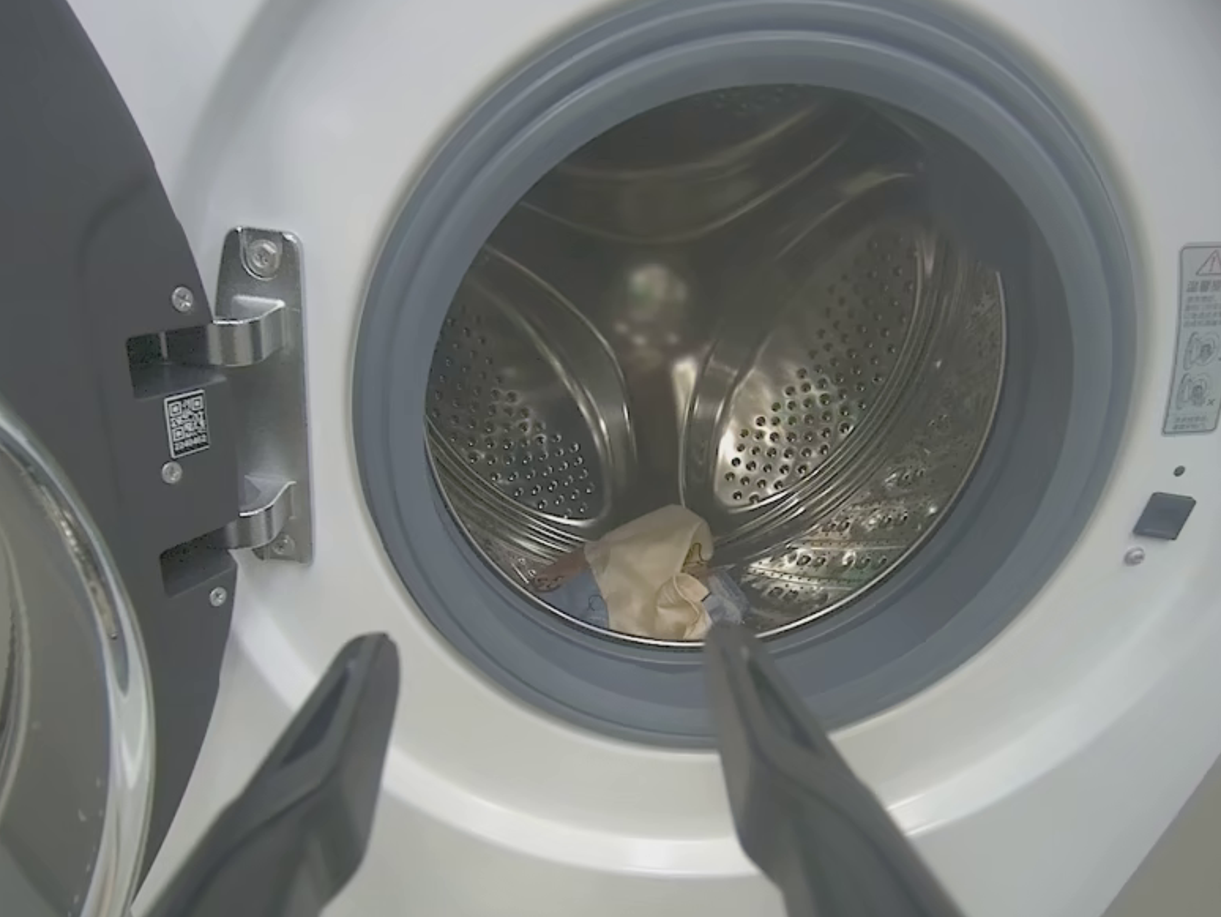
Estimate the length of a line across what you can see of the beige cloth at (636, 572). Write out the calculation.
Actual size ~ 7.5 cm
Edge pixels: (593, 572), (702, 572)
Size in pixels = 702 - 593 = 109 px
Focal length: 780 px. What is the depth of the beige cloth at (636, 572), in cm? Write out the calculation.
Depth = focal length * actual size / size in pixels = 780 * 7.5 / 109 = 53.7 cm
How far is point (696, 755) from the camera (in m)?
0.41
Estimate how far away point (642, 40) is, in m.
0.26
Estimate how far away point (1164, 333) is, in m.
0.31
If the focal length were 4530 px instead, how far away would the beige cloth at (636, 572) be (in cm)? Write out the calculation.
Depth = focal length * actual size / size in pixels = 4530 * 7.5 / 109 = 311.7 cm
